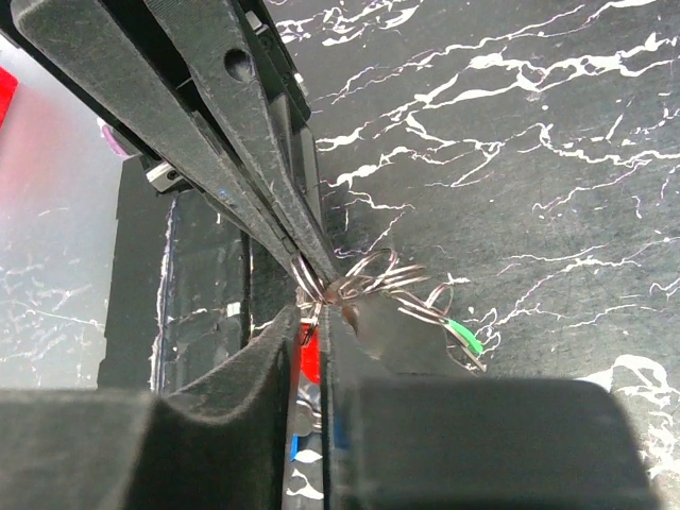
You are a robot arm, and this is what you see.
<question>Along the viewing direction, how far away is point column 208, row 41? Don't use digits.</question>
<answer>thirteen centimetres</answer>
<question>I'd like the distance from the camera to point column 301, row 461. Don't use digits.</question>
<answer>twenty-five centimetres</answer>
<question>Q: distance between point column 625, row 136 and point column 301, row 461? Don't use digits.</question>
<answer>twenty-six centimetres</answer>
